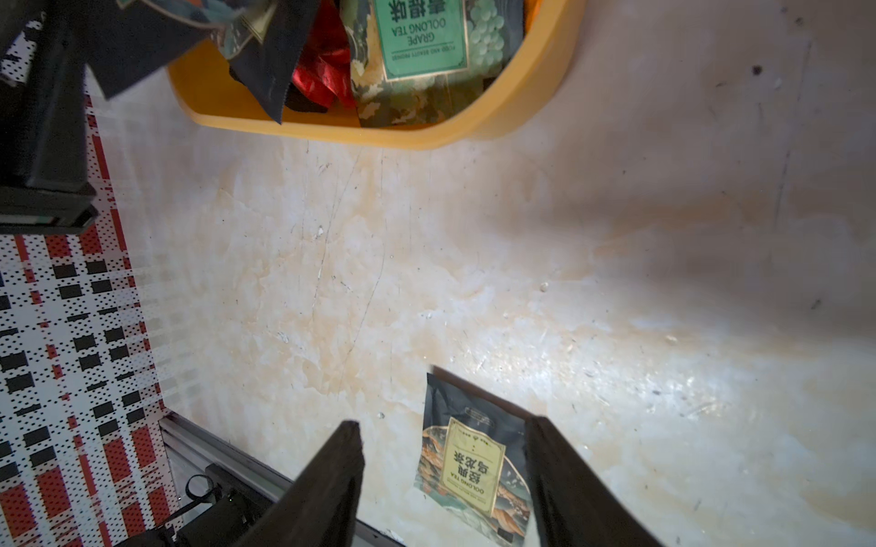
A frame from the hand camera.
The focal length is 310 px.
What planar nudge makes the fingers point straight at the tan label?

Before approaching the tan label, the arm must first move 2.1 cm to the right and 9.6 cm down.

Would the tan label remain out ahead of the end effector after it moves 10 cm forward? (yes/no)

No.

